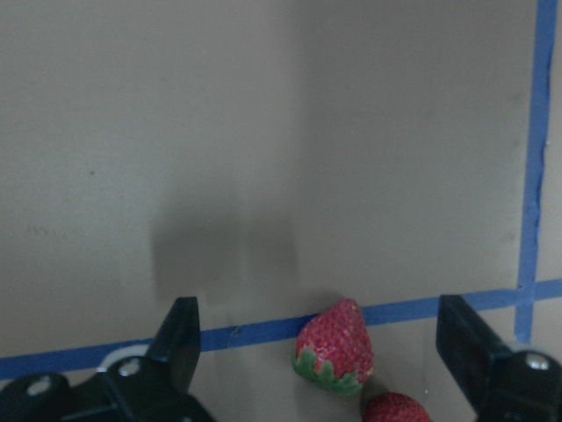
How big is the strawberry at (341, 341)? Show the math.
Physical size: about 3.4 cm
Edge pixels: (317, 383), (360, 311)
Size in the image = sqrt((360 - 317)^2 + (383 - 311)^2) = 84 px
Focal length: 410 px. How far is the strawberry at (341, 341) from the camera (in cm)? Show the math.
Distance from the camera = focal length * physical size / size in the image = 410 * 3.4 / 84 = 16.6 cm
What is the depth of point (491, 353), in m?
0.108
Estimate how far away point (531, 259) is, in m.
0.192
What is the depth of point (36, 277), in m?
0.156
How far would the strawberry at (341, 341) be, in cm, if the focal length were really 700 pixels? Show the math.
Distance from the camera = focal length * physical size / size in the image = 700 * 3.4 / 84 = 28.3 cm
